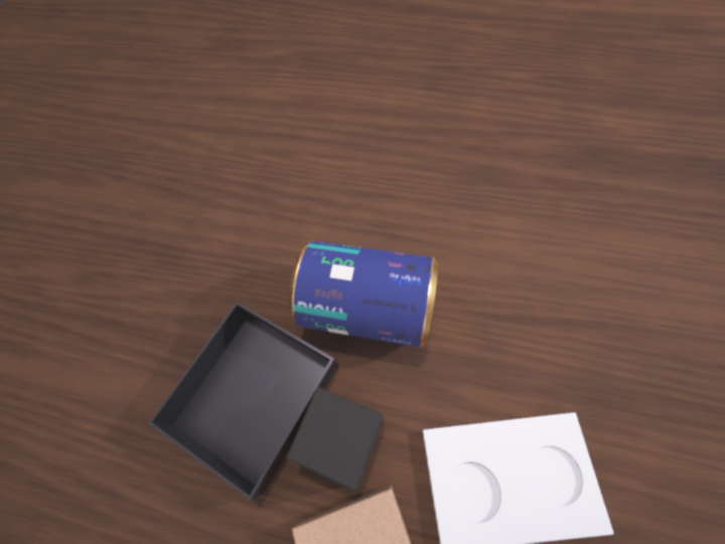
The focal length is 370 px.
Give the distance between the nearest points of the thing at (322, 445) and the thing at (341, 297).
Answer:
4.5 cm
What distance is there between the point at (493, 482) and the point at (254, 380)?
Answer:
20.9 cm
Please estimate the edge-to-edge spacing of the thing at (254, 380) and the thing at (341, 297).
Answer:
0.8 cm
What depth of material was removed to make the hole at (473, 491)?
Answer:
0.4 cm
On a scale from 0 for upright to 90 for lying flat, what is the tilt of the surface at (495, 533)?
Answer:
90 degrees
